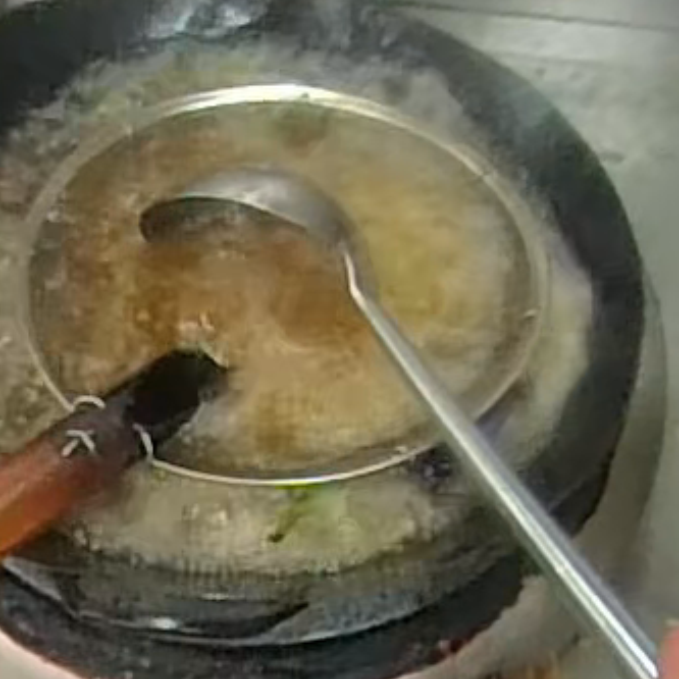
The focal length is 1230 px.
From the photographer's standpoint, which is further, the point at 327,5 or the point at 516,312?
the point at 327,5

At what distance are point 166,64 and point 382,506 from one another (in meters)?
0.34

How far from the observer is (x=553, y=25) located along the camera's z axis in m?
1.10

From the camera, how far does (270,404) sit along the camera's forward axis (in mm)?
649

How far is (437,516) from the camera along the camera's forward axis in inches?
24.51

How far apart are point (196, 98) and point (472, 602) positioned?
1.149 feet

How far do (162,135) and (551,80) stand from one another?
453mm

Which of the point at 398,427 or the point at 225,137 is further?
the point at 225,137

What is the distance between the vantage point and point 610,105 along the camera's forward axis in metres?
1.09

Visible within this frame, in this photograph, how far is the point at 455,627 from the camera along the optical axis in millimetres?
687

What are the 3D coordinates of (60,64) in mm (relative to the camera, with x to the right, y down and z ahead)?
(-179, -176, 787)

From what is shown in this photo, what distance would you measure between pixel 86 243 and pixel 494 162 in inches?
10.13

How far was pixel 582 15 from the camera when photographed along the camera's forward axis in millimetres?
1100

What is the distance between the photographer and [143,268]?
69.4cm

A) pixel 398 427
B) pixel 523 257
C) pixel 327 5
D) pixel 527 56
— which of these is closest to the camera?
pixel 398 427

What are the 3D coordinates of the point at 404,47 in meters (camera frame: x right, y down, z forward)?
(0.041, -0.185, 0.806)

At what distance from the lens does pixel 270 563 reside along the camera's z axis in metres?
0.59

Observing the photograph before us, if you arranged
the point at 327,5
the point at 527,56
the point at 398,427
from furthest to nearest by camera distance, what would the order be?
the point at 527,56, the point at 327,5, the point at 398,427

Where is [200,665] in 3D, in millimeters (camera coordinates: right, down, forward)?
(-75, 177, 655)

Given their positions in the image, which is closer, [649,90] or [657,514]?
[657,514]

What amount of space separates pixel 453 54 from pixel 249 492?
33.2 cm

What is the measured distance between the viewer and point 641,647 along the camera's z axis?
524mm

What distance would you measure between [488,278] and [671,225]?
0.36 metres
